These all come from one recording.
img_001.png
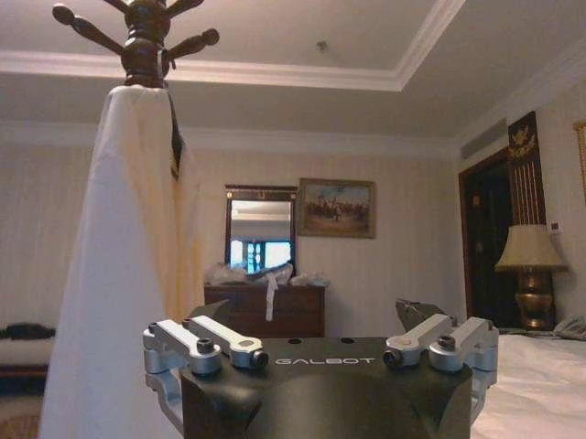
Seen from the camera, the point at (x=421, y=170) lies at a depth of 4.0 m.
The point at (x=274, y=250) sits 3.7 m from the camera.
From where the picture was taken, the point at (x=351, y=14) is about 2.4 m away.
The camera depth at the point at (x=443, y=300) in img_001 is 3.8 m.
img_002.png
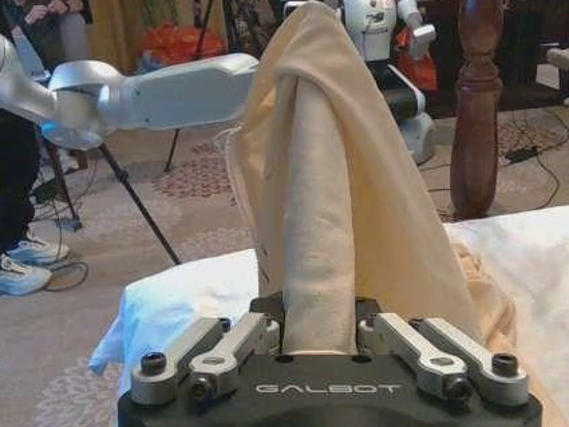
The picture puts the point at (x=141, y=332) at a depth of 0.8 m.
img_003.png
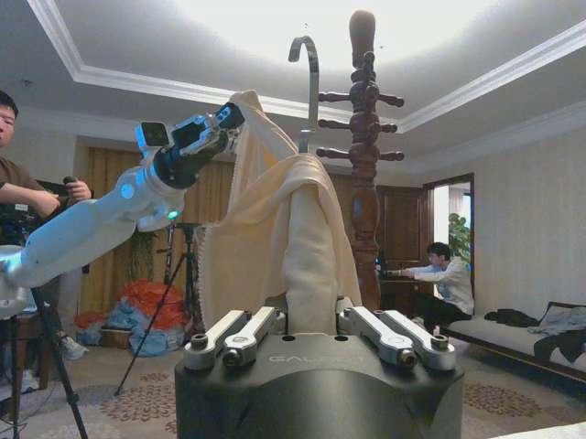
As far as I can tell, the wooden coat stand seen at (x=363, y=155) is 1.0 m from the camera.
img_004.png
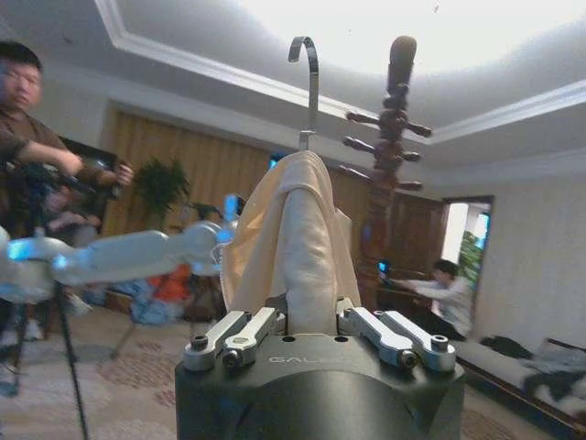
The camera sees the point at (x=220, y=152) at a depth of 4.9 m.
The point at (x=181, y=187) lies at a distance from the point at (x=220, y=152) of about 0.7 m.
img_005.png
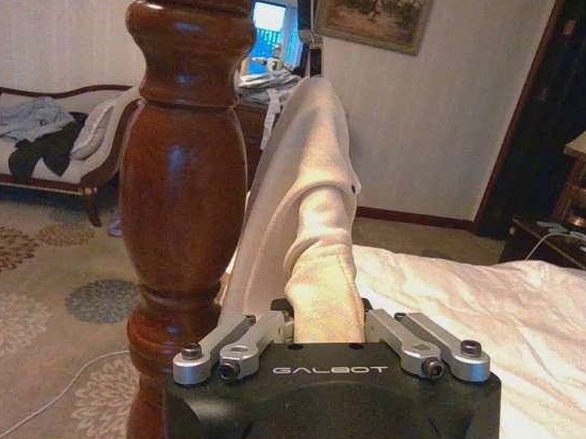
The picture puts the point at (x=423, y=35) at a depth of 3.2 m.
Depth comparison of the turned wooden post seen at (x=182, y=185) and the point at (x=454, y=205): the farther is the point at (x=454, y=205).
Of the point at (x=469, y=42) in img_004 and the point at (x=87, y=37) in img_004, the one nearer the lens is the point at (x=469, y=42) in img_004.
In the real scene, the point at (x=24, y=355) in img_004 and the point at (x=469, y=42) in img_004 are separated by 3.6 m, point to point.
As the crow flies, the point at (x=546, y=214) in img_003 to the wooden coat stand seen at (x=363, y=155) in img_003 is 3.5 m.
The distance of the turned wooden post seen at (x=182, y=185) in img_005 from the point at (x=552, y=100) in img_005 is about 3.8 m.
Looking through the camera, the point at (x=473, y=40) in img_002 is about 1.0 m away.
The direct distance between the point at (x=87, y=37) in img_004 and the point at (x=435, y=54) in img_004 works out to 2.9 m.
